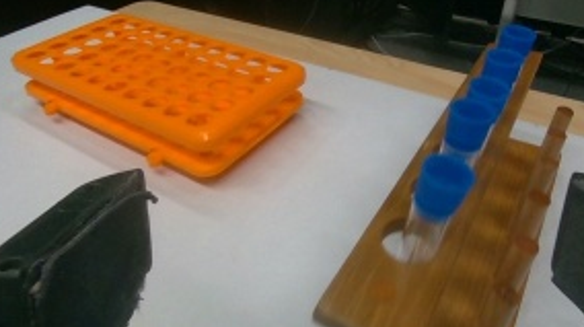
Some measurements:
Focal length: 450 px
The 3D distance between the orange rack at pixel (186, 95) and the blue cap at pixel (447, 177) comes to 0.239 m.
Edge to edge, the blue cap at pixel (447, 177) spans 0.014 m.
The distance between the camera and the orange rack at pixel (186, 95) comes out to 0.331 m.
